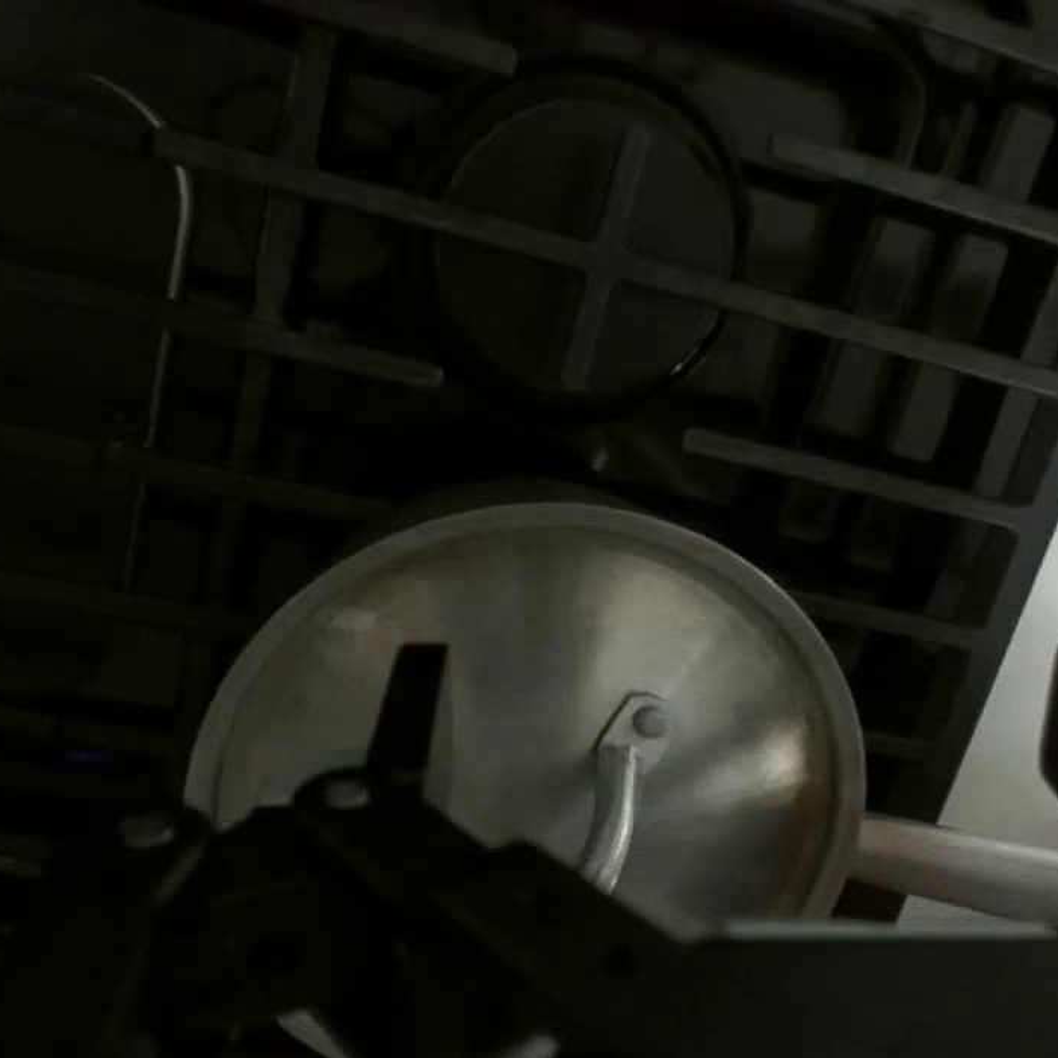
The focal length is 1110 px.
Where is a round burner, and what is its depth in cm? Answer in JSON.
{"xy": [587, 156], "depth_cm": 40.3}
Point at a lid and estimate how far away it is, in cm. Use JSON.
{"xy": [593, 609], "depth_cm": 29.9}
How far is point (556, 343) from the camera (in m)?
0.404
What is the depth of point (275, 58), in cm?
38.2
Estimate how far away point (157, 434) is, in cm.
38.6
